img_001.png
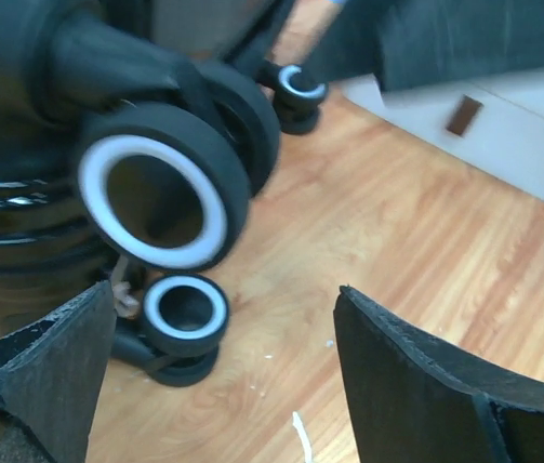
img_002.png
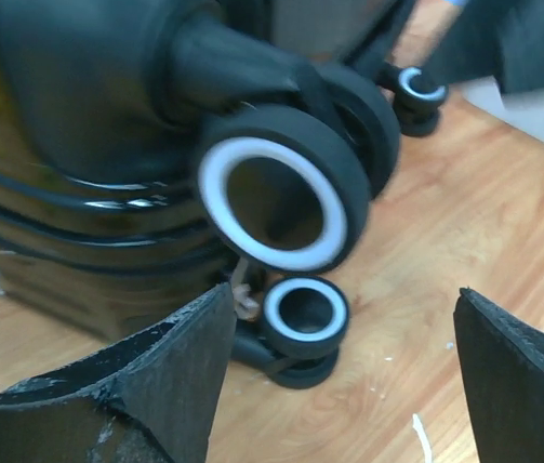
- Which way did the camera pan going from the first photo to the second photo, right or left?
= left
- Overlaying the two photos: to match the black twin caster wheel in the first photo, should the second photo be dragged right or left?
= left
